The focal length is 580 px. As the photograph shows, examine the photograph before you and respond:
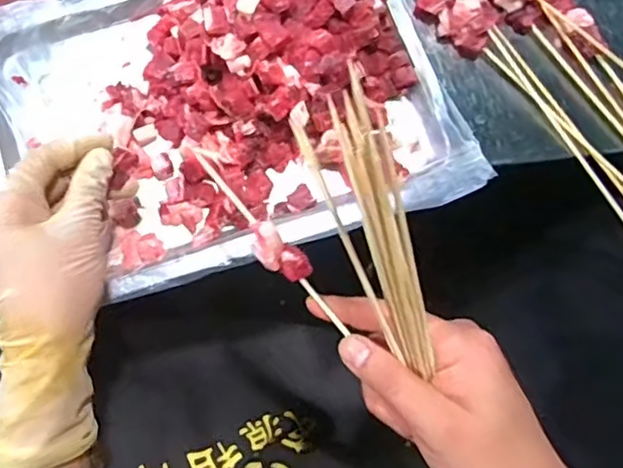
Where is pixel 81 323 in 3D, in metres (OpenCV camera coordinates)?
(-0.114, 0.043, 0.274)

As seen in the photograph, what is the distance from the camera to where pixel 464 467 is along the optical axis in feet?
0.955

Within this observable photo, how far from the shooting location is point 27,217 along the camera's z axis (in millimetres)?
271

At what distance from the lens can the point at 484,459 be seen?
0.290 meters

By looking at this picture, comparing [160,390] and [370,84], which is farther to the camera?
[160,390]

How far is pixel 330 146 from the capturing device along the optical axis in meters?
0.378

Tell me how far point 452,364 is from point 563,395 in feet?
0.960

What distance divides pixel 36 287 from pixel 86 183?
60 millimetres

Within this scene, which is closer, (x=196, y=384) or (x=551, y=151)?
(x=551, y=151)

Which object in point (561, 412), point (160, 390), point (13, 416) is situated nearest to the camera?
point (13, 416)

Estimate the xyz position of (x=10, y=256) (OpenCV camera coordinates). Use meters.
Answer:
(-0.147, 0.011, 0.263)

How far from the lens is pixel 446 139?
0.399 metres

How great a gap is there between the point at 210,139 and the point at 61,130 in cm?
10.8

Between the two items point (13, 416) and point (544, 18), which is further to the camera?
point (544, 18)

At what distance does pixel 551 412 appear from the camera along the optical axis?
554mm

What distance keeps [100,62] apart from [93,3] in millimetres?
42

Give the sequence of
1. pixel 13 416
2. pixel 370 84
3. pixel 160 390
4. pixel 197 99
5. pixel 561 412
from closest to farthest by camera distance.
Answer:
1. pixel 13 416
2. pixel 197 99
3. pixel 370 84
4. pixel 160 390
5. pixel 561 412

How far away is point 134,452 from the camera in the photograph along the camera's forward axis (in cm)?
42.4

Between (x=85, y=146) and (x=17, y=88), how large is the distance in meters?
0.113

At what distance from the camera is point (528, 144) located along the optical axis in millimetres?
424

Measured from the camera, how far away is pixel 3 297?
265mm

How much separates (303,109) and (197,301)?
25.2 cm

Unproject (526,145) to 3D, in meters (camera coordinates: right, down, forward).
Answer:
(0.142, -0.064, 0.424)
